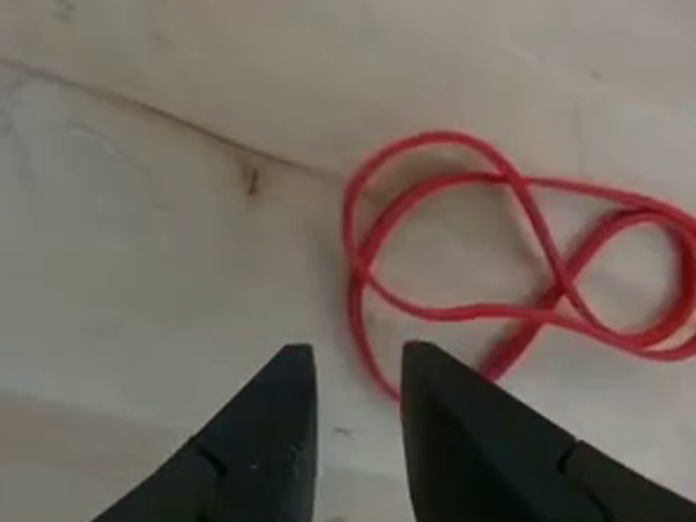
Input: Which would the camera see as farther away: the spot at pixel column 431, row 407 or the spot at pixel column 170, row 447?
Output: The spot at pixel column 170, row 447
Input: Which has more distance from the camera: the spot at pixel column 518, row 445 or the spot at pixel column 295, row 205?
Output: The spot at pixel column 295, row 205
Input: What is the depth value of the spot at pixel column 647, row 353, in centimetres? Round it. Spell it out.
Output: Fourteen centimetres
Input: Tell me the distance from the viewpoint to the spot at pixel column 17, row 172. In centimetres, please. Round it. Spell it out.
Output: Eleven centimetres
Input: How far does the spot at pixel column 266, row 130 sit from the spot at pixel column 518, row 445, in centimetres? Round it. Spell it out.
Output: Six centimetres
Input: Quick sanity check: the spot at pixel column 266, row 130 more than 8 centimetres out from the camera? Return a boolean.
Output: True
